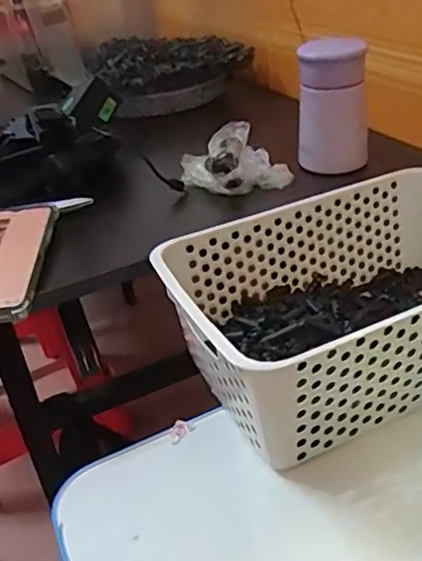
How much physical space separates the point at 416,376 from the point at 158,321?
1.19 m

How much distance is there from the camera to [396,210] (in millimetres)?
622

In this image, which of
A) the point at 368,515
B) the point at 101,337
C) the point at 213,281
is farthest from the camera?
the point at 101,337

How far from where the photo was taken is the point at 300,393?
0.40 m

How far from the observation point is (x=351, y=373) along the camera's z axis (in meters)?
0.41

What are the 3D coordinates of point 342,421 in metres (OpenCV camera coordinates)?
(0.095, 0.102, 0.439)

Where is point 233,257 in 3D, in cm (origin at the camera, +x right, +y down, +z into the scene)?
(2.1, -2.1, 56.1)

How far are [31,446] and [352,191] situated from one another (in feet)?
1.56

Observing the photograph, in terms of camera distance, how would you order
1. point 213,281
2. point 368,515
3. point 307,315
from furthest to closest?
point 213,281 > point 307,315 > point 368,515

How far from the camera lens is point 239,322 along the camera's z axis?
516mm

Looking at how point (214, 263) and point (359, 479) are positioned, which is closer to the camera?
point (359, 479)

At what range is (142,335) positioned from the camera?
1620 millimetres

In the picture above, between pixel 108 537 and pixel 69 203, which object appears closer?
pixel 108 537

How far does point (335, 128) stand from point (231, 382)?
1.111 ft

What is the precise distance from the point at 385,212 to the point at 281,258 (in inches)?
4.98

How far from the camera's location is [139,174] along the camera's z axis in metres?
0.76

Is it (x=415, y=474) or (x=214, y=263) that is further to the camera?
(x=214, y=263)

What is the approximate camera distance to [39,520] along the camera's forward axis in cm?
123.4

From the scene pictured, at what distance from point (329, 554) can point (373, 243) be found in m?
0.33

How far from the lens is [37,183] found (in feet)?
2.16

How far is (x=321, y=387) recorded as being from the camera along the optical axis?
40.8cm

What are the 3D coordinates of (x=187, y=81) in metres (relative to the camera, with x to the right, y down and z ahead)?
(-0.032, -0.280, 0.855)

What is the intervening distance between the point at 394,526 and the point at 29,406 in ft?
1.54
